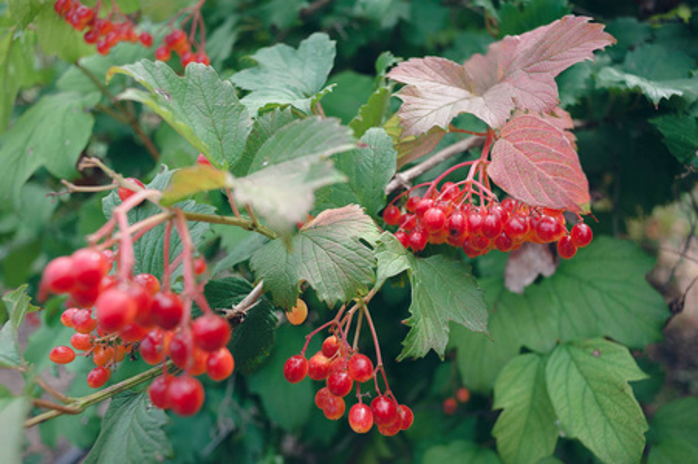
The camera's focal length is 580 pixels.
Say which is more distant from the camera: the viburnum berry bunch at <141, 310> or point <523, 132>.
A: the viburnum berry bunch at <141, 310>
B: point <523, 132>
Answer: B
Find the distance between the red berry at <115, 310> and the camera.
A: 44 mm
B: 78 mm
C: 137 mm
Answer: C
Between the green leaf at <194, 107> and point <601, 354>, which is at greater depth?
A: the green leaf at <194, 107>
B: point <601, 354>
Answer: B
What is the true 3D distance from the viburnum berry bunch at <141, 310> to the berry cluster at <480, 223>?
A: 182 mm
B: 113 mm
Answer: B
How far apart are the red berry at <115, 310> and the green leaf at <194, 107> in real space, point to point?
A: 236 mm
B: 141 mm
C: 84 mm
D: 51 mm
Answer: C
